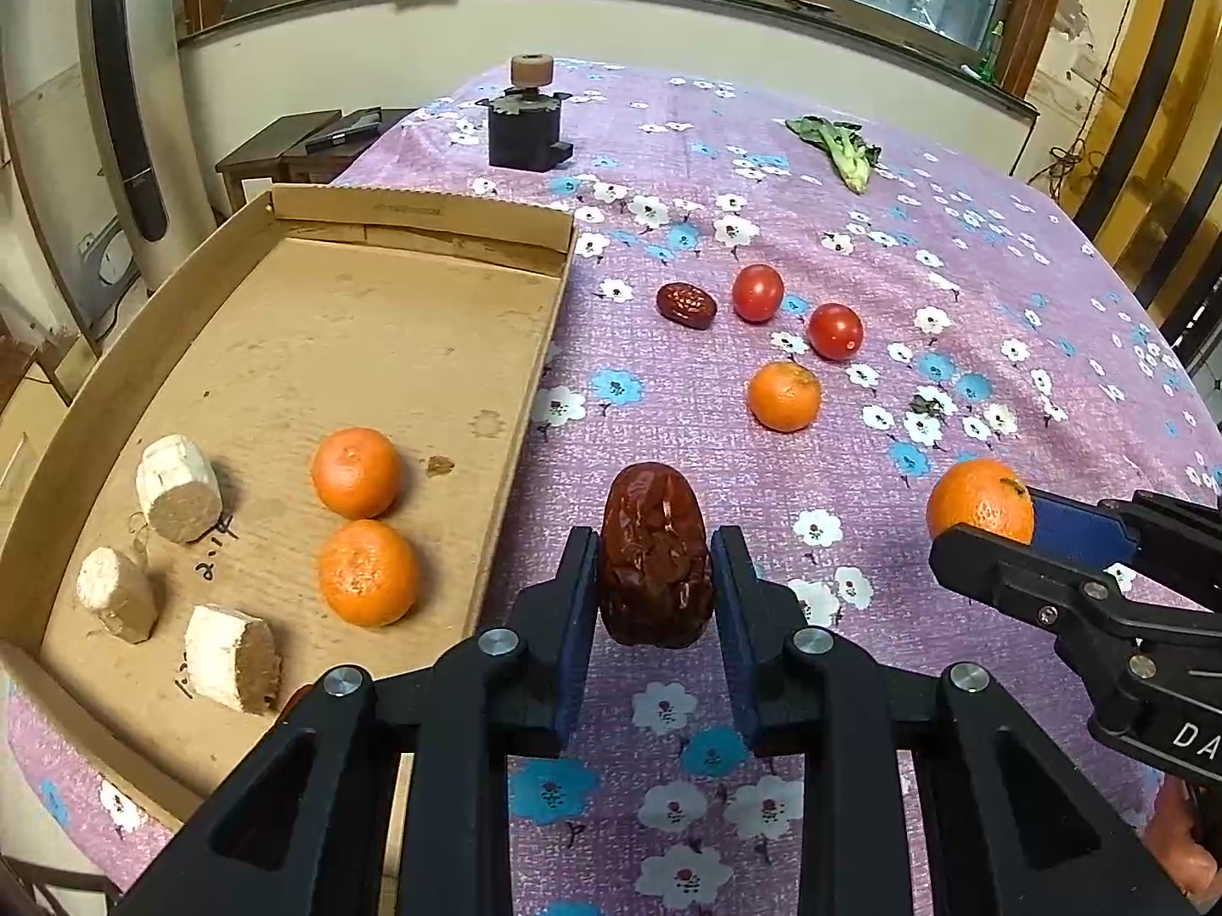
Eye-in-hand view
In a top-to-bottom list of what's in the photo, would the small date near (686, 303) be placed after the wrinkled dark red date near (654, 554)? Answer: No.
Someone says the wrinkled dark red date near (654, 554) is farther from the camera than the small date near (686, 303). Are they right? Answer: No.
